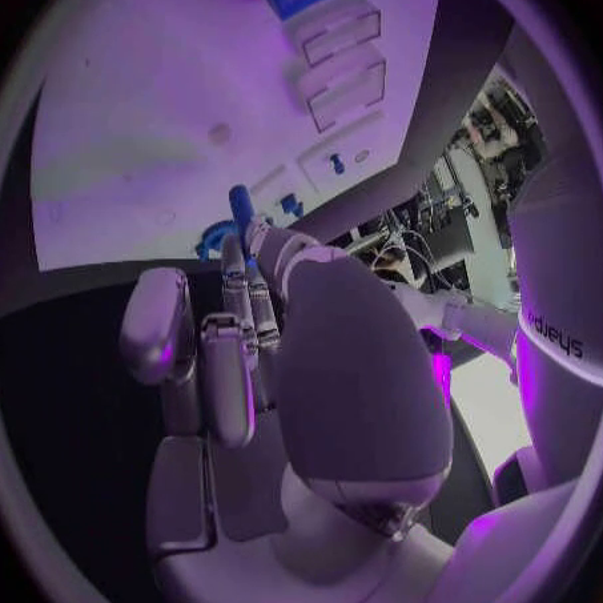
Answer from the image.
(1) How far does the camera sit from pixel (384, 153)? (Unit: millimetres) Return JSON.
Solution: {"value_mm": 238}
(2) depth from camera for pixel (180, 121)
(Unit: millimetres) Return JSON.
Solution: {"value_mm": 83}
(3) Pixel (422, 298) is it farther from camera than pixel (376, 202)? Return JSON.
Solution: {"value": false}
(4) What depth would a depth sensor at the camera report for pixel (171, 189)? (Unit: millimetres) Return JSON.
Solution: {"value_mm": 132}
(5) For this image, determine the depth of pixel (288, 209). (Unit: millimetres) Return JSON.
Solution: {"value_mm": 250}
